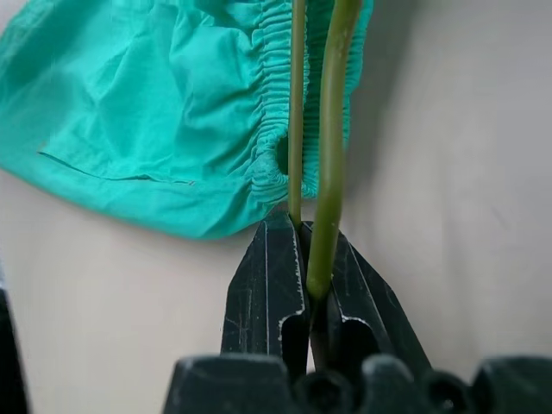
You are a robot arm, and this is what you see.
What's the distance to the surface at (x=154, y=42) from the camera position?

Roughly 19.0 cm

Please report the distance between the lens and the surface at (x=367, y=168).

Roughly 14.0 cm

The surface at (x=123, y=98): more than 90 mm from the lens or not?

Yes

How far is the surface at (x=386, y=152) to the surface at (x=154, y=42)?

Roughly 14.1 cm

